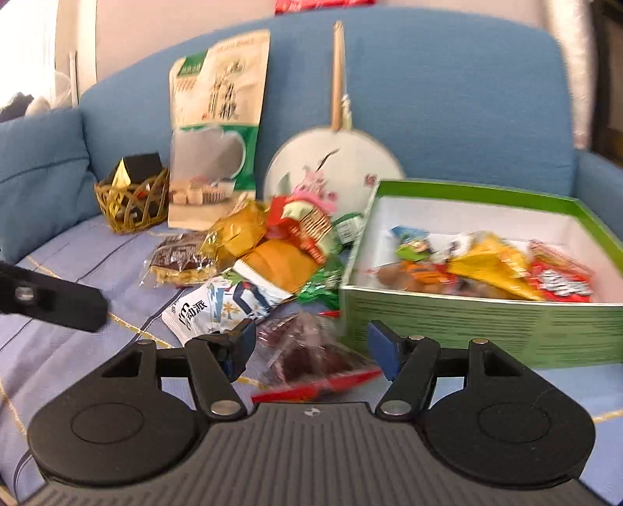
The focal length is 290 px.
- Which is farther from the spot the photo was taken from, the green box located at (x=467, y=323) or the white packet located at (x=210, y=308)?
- Farther: the white packet
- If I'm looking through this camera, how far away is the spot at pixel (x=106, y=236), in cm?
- Roughly 39.3 cm from the viewpoint.
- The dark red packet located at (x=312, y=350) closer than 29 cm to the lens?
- Yes.
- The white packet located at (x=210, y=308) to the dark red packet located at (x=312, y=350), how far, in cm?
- Estimated: 8.8 cm.
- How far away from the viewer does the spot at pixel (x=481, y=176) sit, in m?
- 0.312 m.
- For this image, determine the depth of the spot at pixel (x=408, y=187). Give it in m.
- The depth is 0.329 m.
